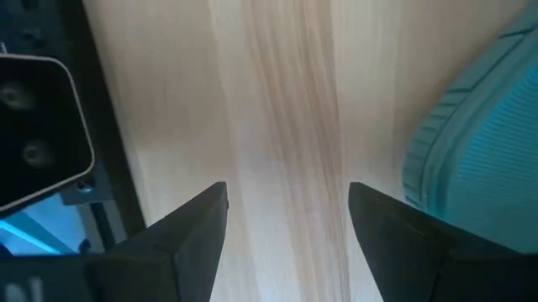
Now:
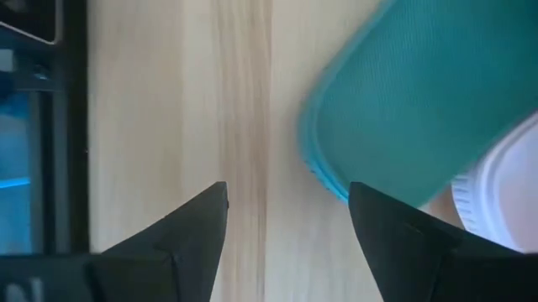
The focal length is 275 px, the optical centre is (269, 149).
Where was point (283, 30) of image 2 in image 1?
[347, 72]
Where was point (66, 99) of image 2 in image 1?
[114, 199]
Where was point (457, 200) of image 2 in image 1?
out of view
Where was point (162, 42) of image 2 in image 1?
[201, 114]
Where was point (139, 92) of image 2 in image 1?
[188, 174]
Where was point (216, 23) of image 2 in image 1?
[261, 80]
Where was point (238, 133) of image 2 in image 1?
[306, 201]
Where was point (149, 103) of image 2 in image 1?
[201, 184]
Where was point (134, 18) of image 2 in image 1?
[162, 91]
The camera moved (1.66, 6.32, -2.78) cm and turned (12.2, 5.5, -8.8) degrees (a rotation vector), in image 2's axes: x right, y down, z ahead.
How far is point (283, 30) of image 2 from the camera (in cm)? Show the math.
Match in image 1: (347, 72)
Lens distortion: small
With the camera's turn undone = (347, 72) rotated by (-12.2, -5.5, 8.8) degrees = (323, 143)
Parallax in y = 143 − 30 = 113 px
Pixels from centre = 143 − 149 = -6 px
Depth = (focal length × move down − pixels from centre × move ahead) / parallax = (275 × 6.32 − (-6) × (-2.78)) / 113 = (1738 − 16.68) / 113 = 1721.32 / 113 = 15.2 cm
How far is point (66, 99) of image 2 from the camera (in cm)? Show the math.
Match in image 1: (114, 199)
Lens distortion: small
With the camera's turn undone = (114, 199) rotated by (-12.2, -5.5, 8.8) degrees = (55, 238)
Parallax in y = 238 − 99 = 139 px
Pixels from centre = 238 − 149 = 89 px
Depth = (focal length × move down − pixels from centre × move ahead) / parallax = (275 × 6.32 − 89 × (-2.78)) / 139 = (1738 − (-247.42)) / 139 = 1985.42 / 139 = 14.3 cm
